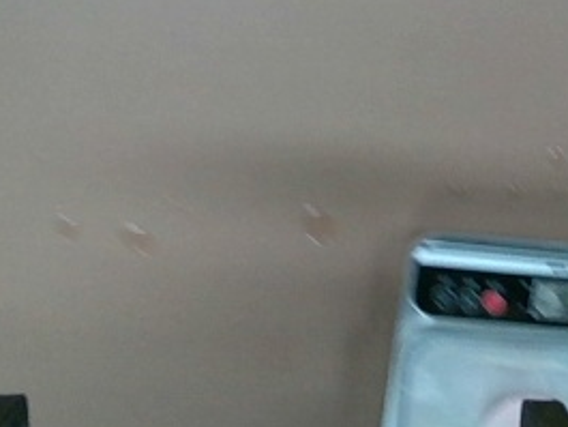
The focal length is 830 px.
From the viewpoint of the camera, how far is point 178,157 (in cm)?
48.4

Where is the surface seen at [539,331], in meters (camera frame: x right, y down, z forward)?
(0.147, 0.067, 0.482)

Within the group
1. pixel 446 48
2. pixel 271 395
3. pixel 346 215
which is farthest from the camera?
pixel 271 395

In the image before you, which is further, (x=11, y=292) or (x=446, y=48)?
(x=11, y=292)

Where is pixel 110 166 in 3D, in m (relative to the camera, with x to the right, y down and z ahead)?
(-0.100, -0.028, 0.486)

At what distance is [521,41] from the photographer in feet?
1.51

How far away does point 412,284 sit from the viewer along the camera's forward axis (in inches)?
19.17

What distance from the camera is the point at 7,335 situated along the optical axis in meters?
0.52

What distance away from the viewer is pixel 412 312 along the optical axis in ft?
1.62

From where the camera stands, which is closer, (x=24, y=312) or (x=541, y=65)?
(x=541, y=65)

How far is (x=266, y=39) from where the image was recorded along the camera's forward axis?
46.3cm

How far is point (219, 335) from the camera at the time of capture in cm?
51.7

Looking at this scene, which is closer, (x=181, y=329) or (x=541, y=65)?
(x=541, y=65)

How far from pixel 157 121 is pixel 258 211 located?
3.09 inches

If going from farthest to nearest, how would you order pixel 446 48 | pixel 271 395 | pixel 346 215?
pixel 271 395, pixel 346 215, pixel 446 48

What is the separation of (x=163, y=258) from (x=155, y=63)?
11.6 cm

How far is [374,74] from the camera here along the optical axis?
0.47 meters

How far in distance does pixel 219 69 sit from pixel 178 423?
0.724ft

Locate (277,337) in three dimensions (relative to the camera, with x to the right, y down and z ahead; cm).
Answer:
(-0.3, 7.4, 51.7)

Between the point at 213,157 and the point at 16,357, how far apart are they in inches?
6.76

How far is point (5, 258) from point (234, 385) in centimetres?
15.6

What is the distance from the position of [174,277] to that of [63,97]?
12.4 cm

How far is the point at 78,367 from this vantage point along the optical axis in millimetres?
523
